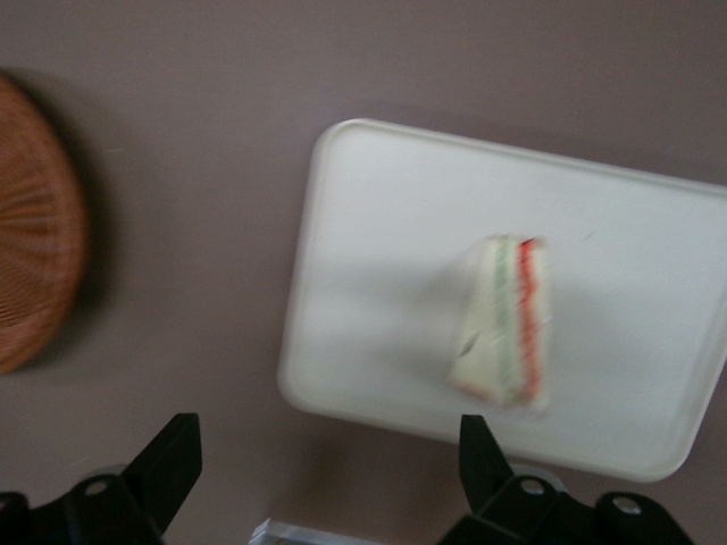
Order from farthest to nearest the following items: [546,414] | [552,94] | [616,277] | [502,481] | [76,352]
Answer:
[76,352] > [546,414] > [616,277] > [552,94] > [502,481]

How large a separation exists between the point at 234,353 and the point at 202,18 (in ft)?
0.971

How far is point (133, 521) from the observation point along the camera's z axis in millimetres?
87

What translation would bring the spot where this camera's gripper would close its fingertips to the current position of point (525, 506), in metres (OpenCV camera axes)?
(0.047, -0.002, -0.067)

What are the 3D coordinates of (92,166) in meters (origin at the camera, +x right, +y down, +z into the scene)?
(-0.249, -0.102, 0.397)

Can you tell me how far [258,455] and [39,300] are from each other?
0.257 metres

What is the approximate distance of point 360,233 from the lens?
0.387 metres

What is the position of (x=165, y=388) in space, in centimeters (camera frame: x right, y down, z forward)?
(-20.1, 11.1, 43.9)

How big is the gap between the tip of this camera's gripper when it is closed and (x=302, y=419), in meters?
0.288

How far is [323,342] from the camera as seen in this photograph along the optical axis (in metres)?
0.410

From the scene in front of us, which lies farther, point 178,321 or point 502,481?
point 178,321

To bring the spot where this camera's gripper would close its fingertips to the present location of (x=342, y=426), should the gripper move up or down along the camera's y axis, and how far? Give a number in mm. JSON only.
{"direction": "down", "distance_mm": 92}

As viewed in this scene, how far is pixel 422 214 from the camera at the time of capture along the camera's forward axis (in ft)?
1.246

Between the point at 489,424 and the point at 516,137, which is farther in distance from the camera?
the point at 489,424

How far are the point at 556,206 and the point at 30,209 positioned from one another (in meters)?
0.466

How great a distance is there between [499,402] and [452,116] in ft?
0.848

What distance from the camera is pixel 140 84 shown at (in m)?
0.380

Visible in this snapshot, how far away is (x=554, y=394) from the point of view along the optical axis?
1.318ft

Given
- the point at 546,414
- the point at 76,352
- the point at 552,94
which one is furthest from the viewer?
the point at 76,352

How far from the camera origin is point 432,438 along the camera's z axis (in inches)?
16.74

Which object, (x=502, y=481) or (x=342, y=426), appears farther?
(x=342, y=426)

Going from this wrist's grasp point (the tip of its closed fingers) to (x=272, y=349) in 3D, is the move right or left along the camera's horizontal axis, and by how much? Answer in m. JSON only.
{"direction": "left", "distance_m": 0.078}

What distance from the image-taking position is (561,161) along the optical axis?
1.183 feet

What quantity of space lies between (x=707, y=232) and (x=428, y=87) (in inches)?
10.21

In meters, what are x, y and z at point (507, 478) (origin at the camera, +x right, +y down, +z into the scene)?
(0.036, 0.051, 0.111)

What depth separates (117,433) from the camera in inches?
17.89

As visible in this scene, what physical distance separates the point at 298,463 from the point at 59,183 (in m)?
0.330
